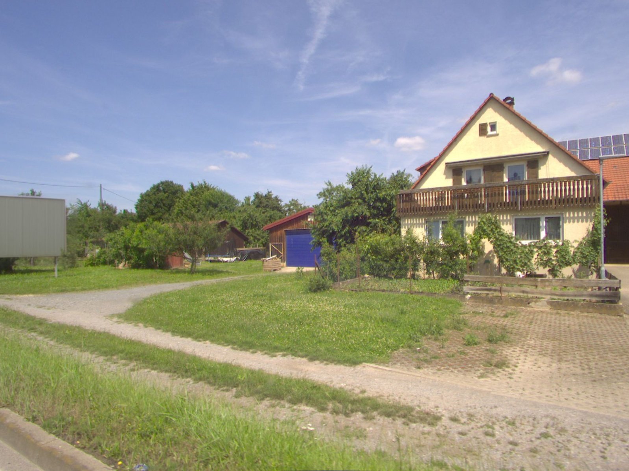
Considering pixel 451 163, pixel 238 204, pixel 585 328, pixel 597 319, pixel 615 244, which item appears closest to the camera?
pixel 585 328

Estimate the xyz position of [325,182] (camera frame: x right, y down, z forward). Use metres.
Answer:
(1.94, -9.01, 68.44)

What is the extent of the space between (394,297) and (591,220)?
406 inches

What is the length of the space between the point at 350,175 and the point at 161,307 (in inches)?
724

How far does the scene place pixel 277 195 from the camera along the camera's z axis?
72481 mm

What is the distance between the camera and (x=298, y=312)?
994 cm

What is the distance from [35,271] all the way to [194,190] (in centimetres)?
3820

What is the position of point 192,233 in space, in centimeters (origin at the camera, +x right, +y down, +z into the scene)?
(-809, -11, 2588)

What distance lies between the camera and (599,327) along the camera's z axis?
8681 millimetres

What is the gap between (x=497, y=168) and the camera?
19.9 meters

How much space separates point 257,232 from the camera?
5165 cm

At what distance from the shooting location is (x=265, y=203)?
6936 centimetres

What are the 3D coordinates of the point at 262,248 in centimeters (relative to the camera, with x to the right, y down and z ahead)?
(-647, 152, 4824)

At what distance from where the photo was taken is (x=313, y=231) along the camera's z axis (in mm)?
27437

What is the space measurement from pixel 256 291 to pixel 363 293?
3.83m

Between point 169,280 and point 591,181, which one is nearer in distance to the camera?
point 591,181

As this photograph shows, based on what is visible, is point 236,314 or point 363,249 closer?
point 236,314

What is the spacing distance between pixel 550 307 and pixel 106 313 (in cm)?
1271

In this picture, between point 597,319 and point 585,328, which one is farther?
point 597,319

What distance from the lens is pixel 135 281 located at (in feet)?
68.7

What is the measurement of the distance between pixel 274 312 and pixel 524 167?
16172 millimetres

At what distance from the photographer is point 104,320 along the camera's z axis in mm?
10004

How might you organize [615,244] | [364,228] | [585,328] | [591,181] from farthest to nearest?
[615,244], [364,228], [591,181], [585,328]
